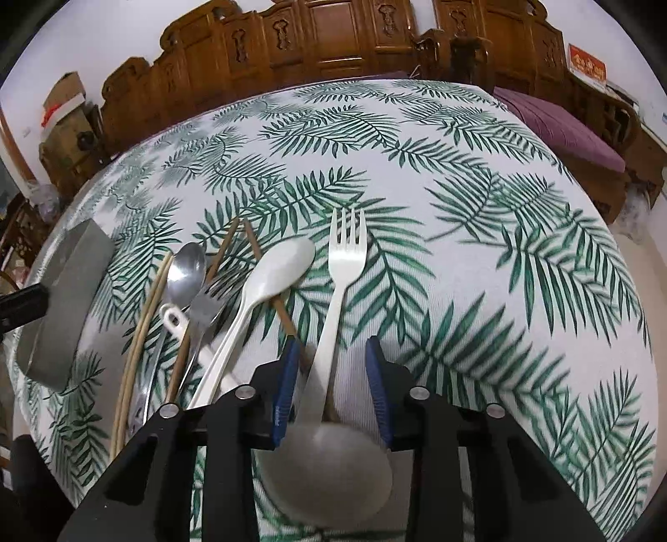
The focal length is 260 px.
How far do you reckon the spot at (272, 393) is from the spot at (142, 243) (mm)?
255 mm
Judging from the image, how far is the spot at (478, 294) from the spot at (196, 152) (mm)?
436 mm
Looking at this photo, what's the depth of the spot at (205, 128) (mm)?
430 mm
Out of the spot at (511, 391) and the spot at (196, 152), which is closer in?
the spot at (511, 391)
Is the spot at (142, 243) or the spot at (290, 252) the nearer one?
the spot at (290, 252)
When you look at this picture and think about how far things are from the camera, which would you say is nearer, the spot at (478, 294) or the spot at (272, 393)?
the spot at (272, 393)
